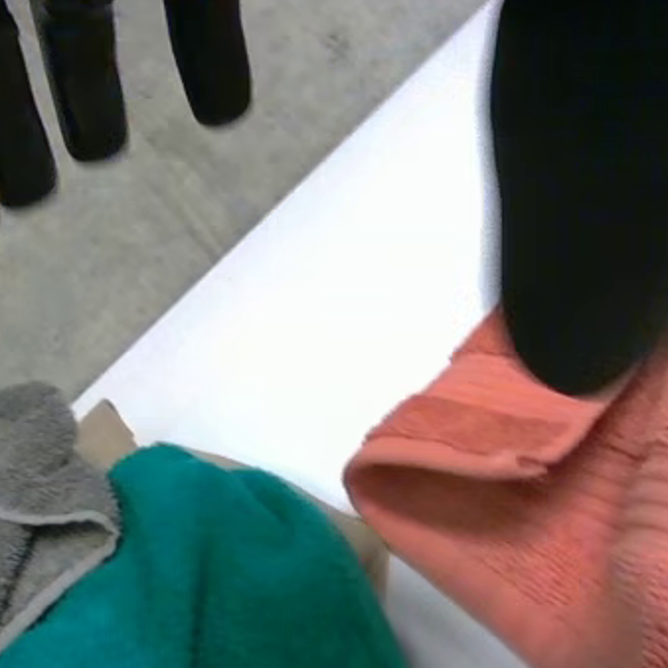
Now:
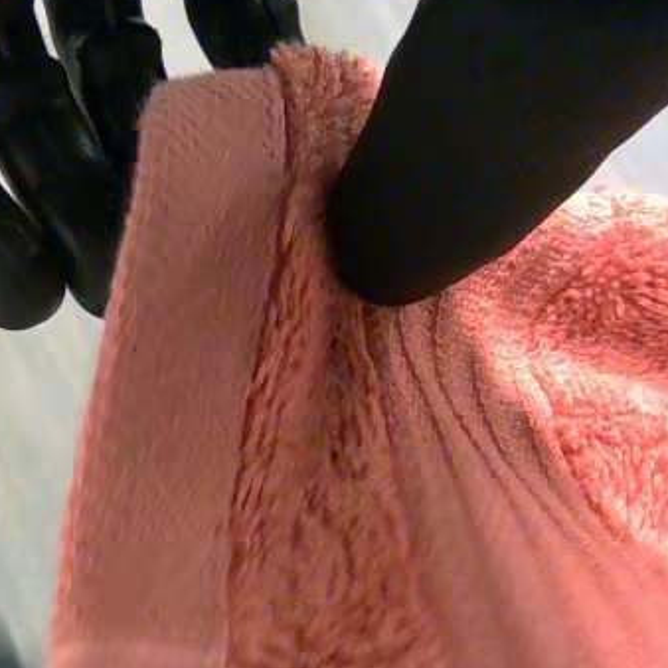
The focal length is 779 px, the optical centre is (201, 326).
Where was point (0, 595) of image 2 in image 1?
out of view
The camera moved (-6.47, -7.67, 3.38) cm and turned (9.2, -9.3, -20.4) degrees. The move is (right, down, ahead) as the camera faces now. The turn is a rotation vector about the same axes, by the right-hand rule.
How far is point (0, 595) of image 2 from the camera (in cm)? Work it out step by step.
Match in image 1: out of view, so can't triangulate
Depth ≈ 59.6 cm
